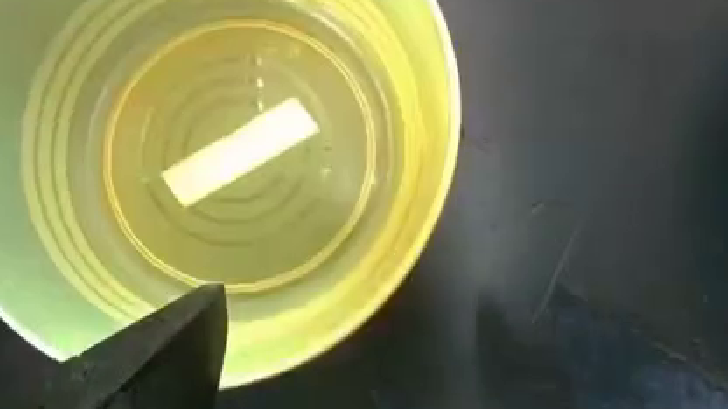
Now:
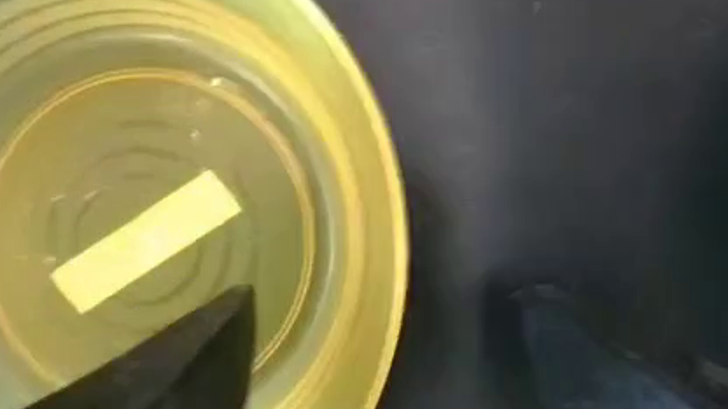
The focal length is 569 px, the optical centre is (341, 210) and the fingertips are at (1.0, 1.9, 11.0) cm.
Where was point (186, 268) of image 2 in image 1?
[272, 175]
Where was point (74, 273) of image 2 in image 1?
[181, 172]
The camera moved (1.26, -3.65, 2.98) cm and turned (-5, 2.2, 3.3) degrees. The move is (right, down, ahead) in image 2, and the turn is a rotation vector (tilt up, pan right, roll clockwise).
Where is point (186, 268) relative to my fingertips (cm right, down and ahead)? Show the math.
Same point in image 1: (272, 175)
Lens distortion: small
Without the rotation = (272, 175) rotated by (5, -2.2, -3.3) degrees = (246, 129)
Shift in y = 129 − 268 = -139 px
Pixels from centre = 129 − 210 = -81 px
Depth = (focal length × move down − pixels from centre × move ahead) ÷ shift = (569 × (-3.65) − (-81) × 2.98) ÷ (-139) = (-2076.85 − (-241.38)) ÷ (-139) = -1835.47 ÷ (-139) = 13.2 cm
Right of the camera = (x − centre x) × depth ÷ focal length = (186 − 341) × 13.2 ÷ 569 = -3.6 cm
Down from the camera = (y − centre y) × depth ÷ focal length = (268 − 210) × 13.2 ÷ 569 = 1.3 cm
Offset = (right, down, depth) − fingertips = (-3.6, 1.3, 13.2) − (1.0, 1.9, 11.0) = (-4.6, -0.6, 2.2) cm
Between the fingers? no
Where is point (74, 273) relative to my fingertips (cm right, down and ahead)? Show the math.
Same point in image 1: (181, 172)
Lens distortion: small
Without the rotation = (181, 172) rotated by (5, -2.2, -3.3) degrees = (152, 131)
Shift in y = 131 − 273 = -142 px
Pixels from centre = 131 − 210 = -79 px
Depth = (focal length × move down − pixels from centre × move ahead) ÷ shift = (569 × (-3.65) − (-79) × 2.98) ÷ (-142) = (-2076.85 − (-235.42)) ÷ (-142) = -1841.43 ÷ (-142) = 13.0 cm
Right of the camera = (x − centre x) × depth ÷ focal length = (74 − 341) × 13.0 ÷ 569 = -6.1 cm
Down from the camera = (y − centre y) × depth ÷ focal length = (273 − 210) × 13.0 ÷ 569 = 1.4 cm
Offset = (right, down, depth) − fingertips = (-6.1, 1.4, 13.0) − (1.0, 1.9, 11.0) = (-7.1, -0.5, 2.0) cm
Between the fingers? no
